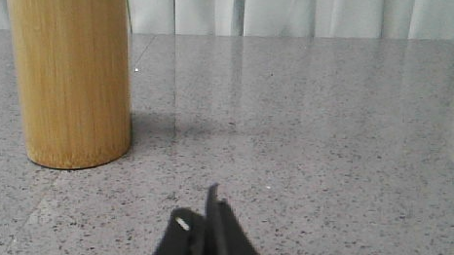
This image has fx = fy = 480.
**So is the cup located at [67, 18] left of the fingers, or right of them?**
Left

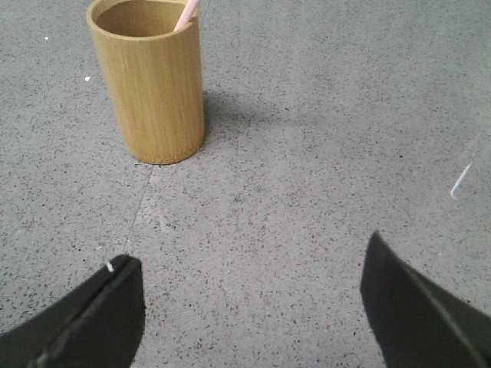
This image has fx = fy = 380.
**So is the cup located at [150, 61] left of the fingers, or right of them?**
Left

